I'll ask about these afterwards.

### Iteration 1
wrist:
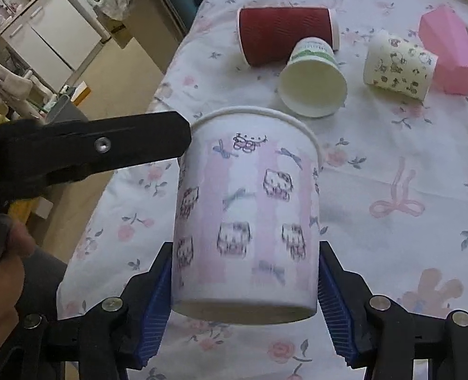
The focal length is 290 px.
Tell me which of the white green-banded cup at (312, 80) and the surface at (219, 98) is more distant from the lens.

surface at (219, 98)

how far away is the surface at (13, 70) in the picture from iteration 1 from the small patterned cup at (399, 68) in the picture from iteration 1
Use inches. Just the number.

97.8


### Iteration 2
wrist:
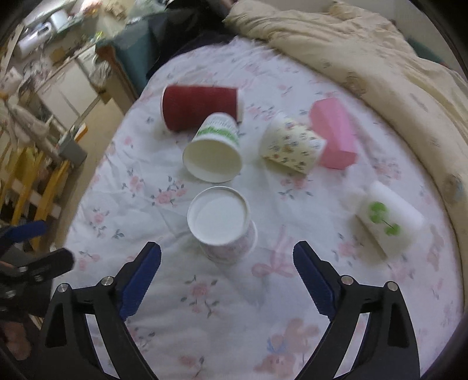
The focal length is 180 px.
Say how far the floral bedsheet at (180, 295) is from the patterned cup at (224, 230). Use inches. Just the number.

4.3

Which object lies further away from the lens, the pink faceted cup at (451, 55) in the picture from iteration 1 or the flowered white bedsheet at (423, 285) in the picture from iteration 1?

pink faceted cup

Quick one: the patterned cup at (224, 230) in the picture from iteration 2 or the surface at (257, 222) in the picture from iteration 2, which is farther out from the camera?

surface at (257, 222) in the picture from iteration 2


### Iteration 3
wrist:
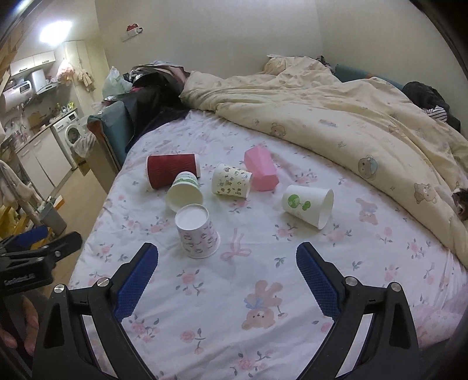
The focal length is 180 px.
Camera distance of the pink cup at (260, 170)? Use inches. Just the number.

14.5


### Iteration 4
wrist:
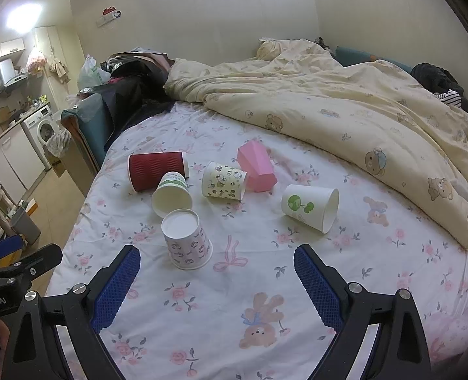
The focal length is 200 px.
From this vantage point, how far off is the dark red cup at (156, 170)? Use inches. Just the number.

15.4

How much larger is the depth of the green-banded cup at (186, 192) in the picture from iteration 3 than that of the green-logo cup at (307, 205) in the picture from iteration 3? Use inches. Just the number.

2.7

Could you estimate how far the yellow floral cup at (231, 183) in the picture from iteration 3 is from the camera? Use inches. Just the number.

13.8

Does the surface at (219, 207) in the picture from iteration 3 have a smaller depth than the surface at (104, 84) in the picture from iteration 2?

Yes.

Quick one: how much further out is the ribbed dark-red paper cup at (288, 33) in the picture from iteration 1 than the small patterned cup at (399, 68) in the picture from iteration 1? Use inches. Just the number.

3.3

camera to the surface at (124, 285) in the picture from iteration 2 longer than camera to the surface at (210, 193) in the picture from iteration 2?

No.

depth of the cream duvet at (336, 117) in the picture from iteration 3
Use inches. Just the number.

17.8

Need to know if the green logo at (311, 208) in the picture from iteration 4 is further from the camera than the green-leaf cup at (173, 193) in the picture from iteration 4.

No.

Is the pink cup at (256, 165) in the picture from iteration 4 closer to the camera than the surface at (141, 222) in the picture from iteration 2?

No.

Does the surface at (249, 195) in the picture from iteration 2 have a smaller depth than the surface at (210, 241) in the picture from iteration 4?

Yes.

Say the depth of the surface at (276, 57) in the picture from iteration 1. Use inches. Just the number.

13.7

